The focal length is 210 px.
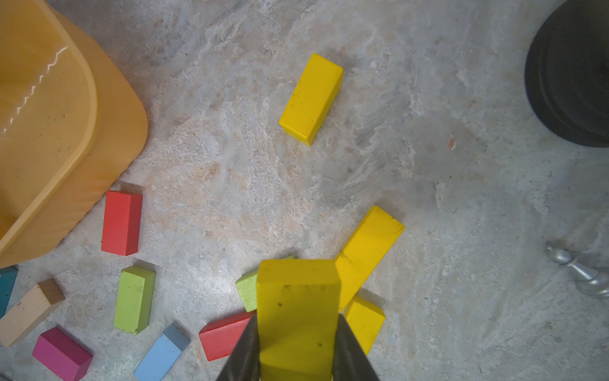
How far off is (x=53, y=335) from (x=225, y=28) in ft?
1.223

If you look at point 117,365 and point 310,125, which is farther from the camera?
point 117,365

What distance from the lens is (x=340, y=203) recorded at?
0.204 metres

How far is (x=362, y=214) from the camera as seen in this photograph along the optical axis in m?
0.202

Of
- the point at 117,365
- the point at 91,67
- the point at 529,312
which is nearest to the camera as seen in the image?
the point at 91,67

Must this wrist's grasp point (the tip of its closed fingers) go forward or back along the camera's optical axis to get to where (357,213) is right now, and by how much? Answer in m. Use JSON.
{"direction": "forward", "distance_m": 0.107}

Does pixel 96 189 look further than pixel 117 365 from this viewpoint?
No

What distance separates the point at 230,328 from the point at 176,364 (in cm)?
9.0

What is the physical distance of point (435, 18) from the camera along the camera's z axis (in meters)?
0.186

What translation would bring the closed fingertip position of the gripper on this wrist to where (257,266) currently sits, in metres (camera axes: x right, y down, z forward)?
(-0.041, 0.013, 0.121)

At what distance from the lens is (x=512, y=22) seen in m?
0.175

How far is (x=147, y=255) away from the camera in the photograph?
23.5 cm

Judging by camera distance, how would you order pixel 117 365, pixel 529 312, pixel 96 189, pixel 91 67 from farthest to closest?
pixel 117 365 → pixel 96 189 → pixel 529 312 → pixel 91 67

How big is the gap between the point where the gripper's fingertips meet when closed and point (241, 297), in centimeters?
12.8

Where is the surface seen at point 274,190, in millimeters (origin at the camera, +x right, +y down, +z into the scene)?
(-22, -7, 211)

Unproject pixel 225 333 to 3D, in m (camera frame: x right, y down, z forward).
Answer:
(-0.070, 0.123, 0.209)

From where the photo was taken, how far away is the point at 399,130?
0.636ft

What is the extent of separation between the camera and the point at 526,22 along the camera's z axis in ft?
0.570

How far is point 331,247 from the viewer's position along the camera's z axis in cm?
20.7

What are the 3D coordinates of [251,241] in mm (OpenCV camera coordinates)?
(-47, 41, 216)

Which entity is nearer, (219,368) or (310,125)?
(310,125)

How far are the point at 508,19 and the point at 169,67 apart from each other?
309 millimetres

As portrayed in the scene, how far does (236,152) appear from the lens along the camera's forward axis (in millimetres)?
214

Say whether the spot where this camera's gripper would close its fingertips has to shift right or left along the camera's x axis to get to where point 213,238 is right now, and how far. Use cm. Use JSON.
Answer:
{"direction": "left", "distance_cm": 8.7}

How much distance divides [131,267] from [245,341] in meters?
0.227

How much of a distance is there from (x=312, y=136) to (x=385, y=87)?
80mm
